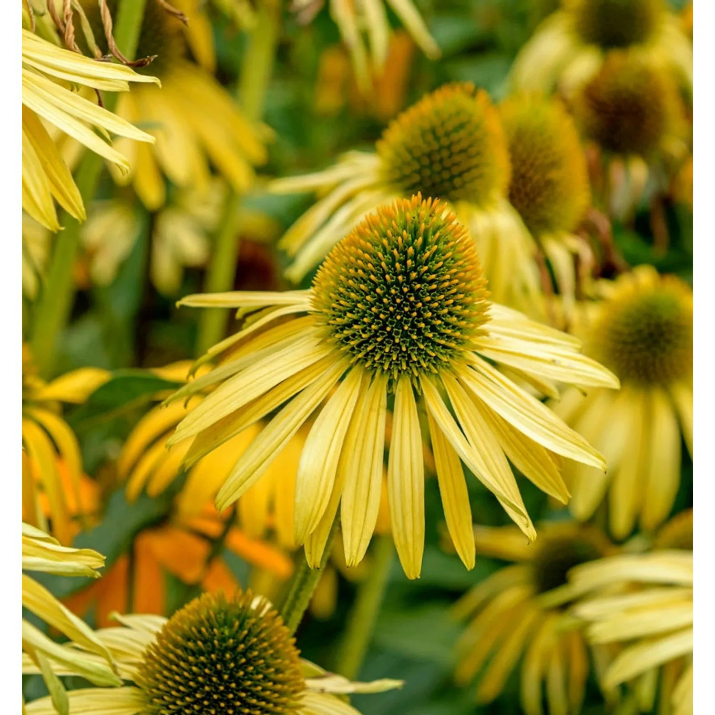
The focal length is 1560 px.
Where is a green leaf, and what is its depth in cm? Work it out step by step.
Pixel: (121, 394)
Opposite edges: (68, 419), (179, 383)
Size in pixels = √((179 - 68)² + (419 - 383)²) = 117 px
Actual size ≈ 2.6 cm
Depth = focal length · actual size / size in pixels = 1560 · 2.6 / 117 = 34.7 cm
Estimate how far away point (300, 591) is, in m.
0.305
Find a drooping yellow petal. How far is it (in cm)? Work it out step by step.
Pixel: (406, 481)
Opposite edges: (403, 377), (410, 577)
Size in pixels = √((410 - 403)² + (577 - 377)²) = 200 px
Actual size ≈ 3.7 cm
Depth = focal length · actual size / size in pixels = 1560 · 3.7 / 200 = 28.9 cm
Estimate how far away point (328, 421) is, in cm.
29.2
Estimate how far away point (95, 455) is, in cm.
45.7
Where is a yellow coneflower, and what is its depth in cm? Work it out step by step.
Pixel: (376, 360)
Opposite edges: (172, 399), (616, 384)
Size in pixels = √((616 - 172)² + (399 - 384)²) = 444 px
Actual size ≈ 8.7 cm
Depth = focal length · actual size / size in pixels = 1560 · 8.7 / 444 = 30.6 cm
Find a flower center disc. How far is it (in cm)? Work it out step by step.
Pixel: (403, 290)
Opposite edges: (368, 369), (443, 204)
Size in pixels = √((443 - 368)² + (369 - 204)²) = 181 px
Actual size ≈ 3.6 cm
Depth = focal length · actual size / size in pixels = 1560 · 3.6 / 181 = 31.0 cm
